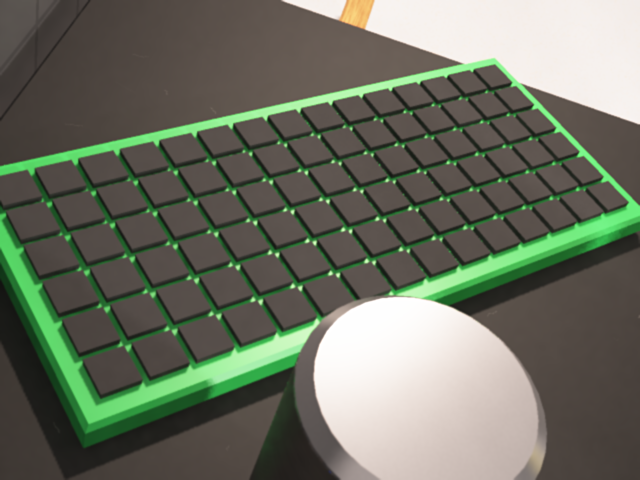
**How far from the camera would you say the keyboard seen at (284,232) is?
A: 126mm
B: 274mm
C: 186mm
D: 403mm**
D: 403mm

**Tell me which of point (146,68) and point (254,296) is more distant from the lens.
A: point (146,68)
B: point (254,296)**
A: point (146,68)

**What depth would a depth sensor at the camera report for point (628,38)?
A: 2014mm
B: 995mm**
A: 2014mm

**Estimate how far from the lens point (222,365) is.
A: 657mm
B: 2257mm
C: 1218mm
D: 354mm**
D: 354mm

**what depth is point (546,454) at
A: 381mm
B: 200mm
C: 105mm**
A: 381mm

**Not the pixel distance, the real one: how far is point (200,208) from the keyboard seen at (284,232)?
A: 23mm
B: 37mm**
B: 37mm

**Taking 200mm as the threshold, is point (22,303) beyond it from the camera?
A: No
B: Yes**
B: Yes

**what depth is point (200,208) at
A: 106mm
B: 259mm
C: 404mm
D: 166mm**
C: 404mm

